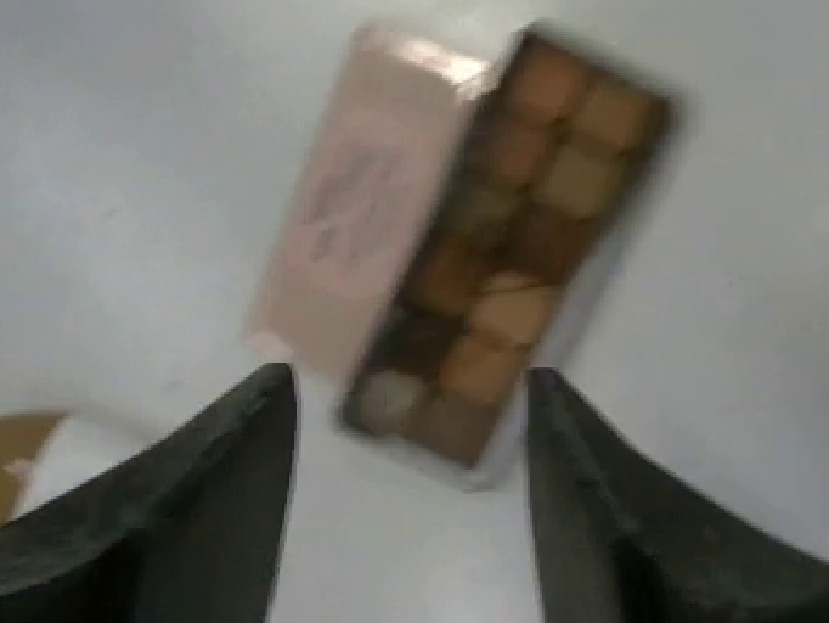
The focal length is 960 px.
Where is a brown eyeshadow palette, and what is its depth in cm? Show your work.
Pixel: (565, 135)
Opposite edges: (408, 441), (601, 67)
Apparent span = √((601 - 408)² + (441 - 67)²) = 421 px
Physical span ≈ 11.9 cm
Distance from the camera = focal length × physical span / apparent span = 960 × 11.9 / 421 = 27.1 cm
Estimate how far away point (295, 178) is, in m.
0.293
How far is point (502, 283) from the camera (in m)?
0.270
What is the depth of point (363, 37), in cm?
28.5
